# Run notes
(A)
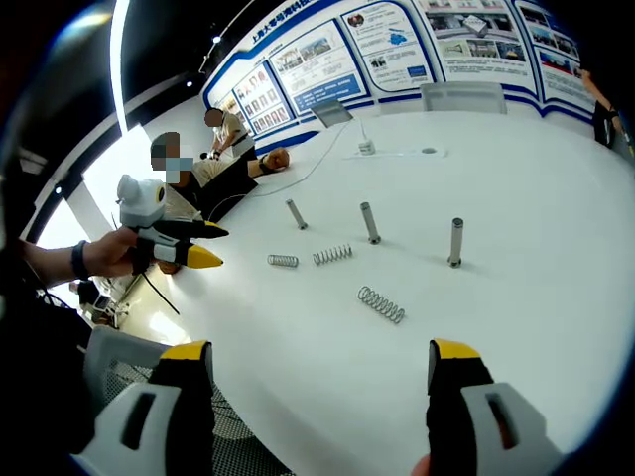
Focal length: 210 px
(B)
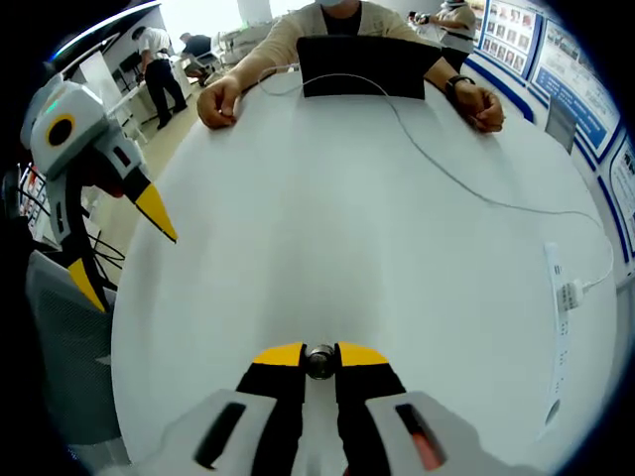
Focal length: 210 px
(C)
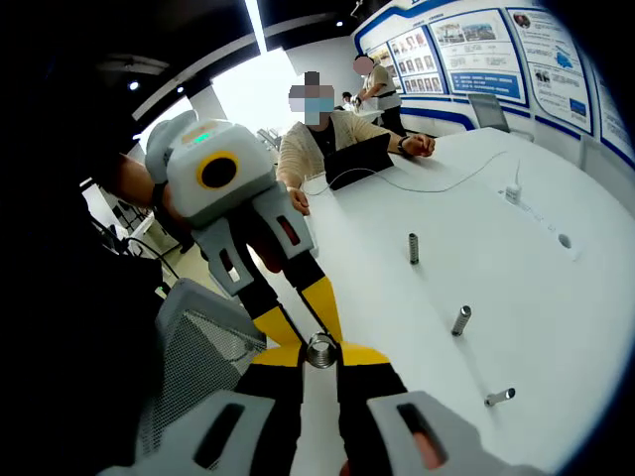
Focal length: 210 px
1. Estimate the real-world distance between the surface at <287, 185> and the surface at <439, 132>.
It's about 2.944 m.
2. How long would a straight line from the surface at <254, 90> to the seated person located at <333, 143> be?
My estimate is 3.720 m.
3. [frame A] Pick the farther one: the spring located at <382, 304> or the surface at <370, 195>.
The more distant is the surface at <370, 195>.
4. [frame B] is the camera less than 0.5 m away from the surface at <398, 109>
yes
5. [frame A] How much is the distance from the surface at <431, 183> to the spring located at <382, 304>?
Best guess: 0.249 m.
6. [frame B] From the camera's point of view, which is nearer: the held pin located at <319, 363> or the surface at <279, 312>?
It's the held pin located at <319, 363>.
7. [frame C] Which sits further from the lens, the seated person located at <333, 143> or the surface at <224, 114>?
the surface at <224, 114>
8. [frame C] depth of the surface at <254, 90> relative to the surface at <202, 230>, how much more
Something like 3.007 m.
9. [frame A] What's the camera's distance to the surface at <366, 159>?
The depth is 0.499 m.
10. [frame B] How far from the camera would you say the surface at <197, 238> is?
Looks like 0.190 m.
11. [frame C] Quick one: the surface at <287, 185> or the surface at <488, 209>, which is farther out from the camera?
Looks like the surface at <287, 185>.
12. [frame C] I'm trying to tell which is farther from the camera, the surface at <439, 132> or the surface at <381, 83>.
The surface at <439, 132>, by depth.
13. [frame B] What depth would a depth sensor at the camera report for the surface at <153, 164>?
Around 1.465 m.
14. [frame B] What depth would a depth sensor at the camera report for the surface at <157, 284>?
Around 0.171 m.
